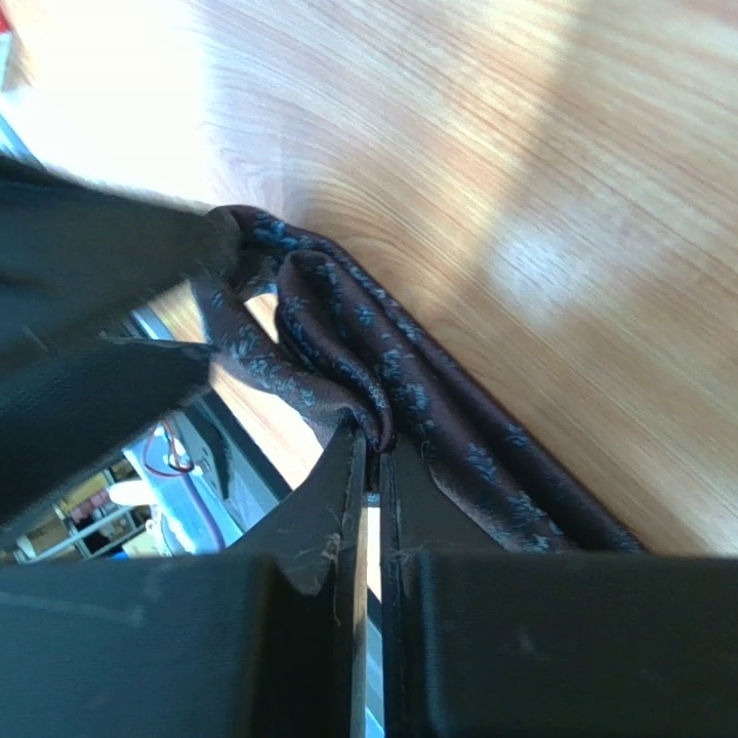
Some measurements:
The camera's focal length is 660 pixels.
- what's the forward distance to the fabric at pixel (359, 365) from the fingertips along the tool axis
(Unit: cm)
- Still 1.3 cm.
